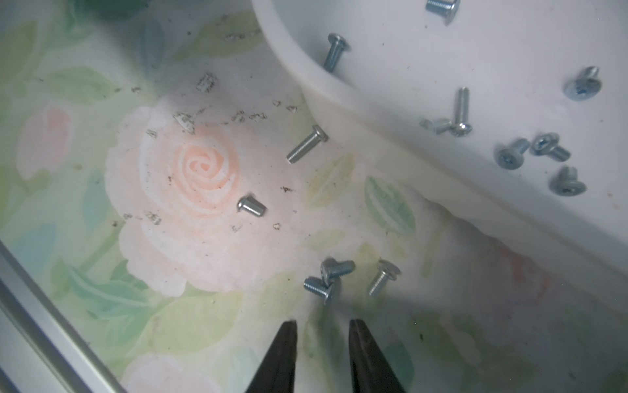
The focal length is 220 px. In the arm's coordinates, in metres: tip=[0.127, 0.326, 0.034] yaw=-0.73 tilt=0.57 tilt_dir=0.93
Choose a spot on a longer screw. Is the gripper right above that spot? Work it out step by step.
Longer screw: at (339, 43)
Spot straight below the gripper: (319, 308)
Offset right in the image: about 0.011 m
Offset up in the image: about 0.137 m
Image right, in the arm's axes = (cos(yaw), sin(yaw)) = (cos(-0.73), sin(-0.73)) = (0.745, -0.667)
Image up, in the arm's axes = (-sin(yaw), cos(yaw)) = (0.667, 0.745)
Move = offset right * image right + offset up * image up = 0.011 * (0.745, -0.667) + 0.137 * (0.667, 0.745) = (0.100, 0.095) m
Target = tip + move = (0.127, 0.326) + (0.100, 0.095) = (0.227, 0.421) m
Length of the move = sqrt(0.100^2 + 0.095^2) = 0.138 m
Lined up (within 0.02 m)? 0.138 >= 0.02, so no
